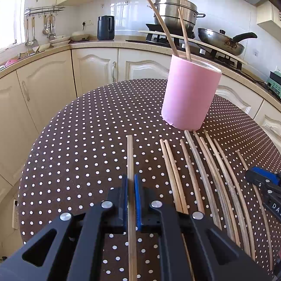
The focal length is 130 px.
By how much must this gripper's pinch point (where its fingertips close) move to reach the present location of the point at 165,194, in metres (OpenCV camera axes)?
(0.039, 0.020, 0.005)

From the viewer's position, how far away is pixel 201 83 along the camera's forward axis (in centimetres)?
15.6

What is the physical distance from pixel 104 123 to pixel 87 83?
84.2cm

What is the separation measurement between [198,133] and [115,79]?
0.702m

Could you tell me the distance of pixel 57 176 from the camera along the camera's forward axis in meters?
0.130

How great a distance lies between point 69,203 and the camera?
0.111 m

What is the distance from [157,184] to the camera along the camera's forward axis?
0.143 m

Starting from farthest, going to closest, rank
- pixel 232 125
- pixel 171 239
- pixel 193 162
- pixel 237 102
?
pixel 237 102 > pixel 232 125 > pixel 193 162 > pixel 171 239

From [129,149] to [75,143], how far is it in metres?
0.076

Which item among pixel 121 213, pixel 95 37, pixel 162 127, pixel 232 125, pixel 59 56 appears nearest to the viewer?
pixel 121 213

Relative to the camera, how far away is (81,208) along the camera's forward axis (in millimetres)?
111

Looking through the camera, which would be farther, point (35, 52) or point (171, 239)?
point (35, 52)

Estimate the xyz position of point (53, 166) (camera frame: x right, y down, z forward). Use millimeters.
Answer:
(-107, 32, 138)

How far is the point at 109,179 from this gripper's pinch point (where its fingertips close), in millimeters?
26

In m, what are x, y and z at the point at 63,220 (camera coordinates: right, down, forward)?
(-0.040, 0.042, 0.052)

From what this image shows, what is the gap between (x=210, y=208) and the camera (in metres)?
0.123

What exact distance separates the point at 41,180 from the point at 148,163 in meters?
0.135

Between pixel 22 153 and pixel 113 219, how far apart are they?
3.228 ft

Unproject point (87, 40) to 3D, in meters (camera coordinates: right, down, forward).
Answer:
(-0.483, -0.988, 0.947)

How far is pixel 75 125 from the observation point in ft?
0.635

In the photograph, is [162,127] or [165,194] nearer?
[165,194]

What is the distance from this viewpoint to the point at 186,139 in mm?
201

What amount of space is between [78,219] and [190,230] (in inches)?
2.51

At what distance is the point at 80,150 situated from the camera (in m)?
0.161

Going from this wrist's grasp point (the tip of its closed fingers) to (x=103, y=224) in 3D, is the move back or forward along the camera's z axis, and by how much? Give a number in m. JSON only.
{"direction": "back", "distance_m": 0.070}

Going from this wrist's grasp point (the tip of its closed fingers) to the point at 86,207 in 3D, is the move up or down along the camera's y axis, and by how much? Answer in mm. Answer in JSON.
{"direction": "down", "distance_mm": 28}
